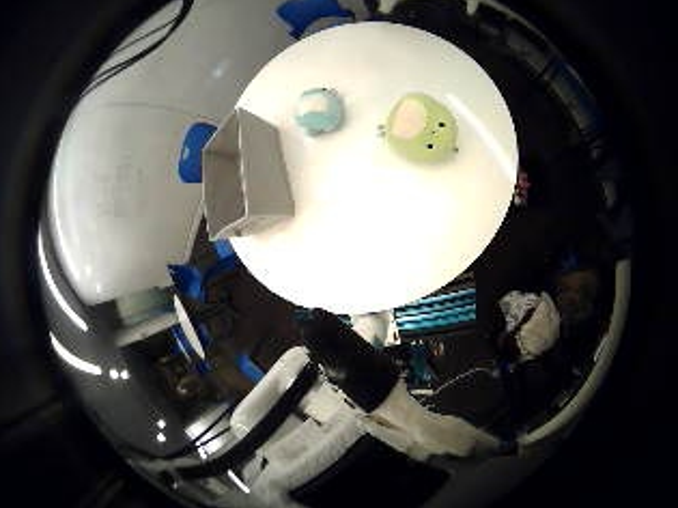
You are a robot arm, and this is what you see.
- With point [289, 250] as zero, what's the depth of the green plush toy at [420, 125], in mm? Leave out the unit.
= -279
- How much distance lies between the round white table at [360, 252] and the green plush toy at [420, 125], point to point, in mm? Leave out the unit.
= 294
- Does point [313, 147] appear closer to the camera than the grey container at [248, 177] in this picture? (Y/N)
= N.
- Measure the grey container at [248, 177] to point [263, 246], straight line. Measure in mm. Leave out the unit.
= 272
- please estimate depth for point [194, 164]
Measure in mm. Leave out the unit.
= 734
